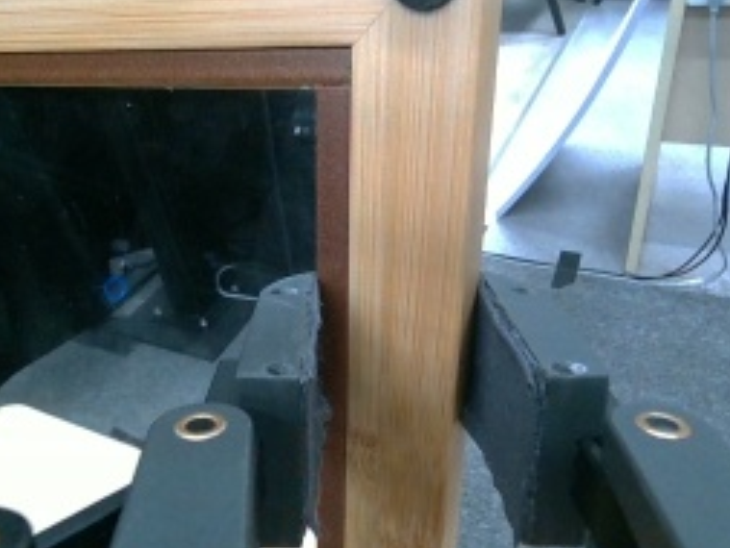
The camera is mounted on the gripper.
The z-distance from the camera to the surface at (526, 275) is 4.9 feet.
The z-distance from the camera to the surface at (564, 160) is 6.2 feet.
The z-distance from the camera to the surface at (647, 263) is 4.8 feet.
The z-distance from the camera to the surface at (641, 79) is 7.4 feet.
The z-distance from the camera to the surface at (564, 168) is 6.1 feet.
The z-distance from the camera to the surface at (575, 171) is 6.0 feet.
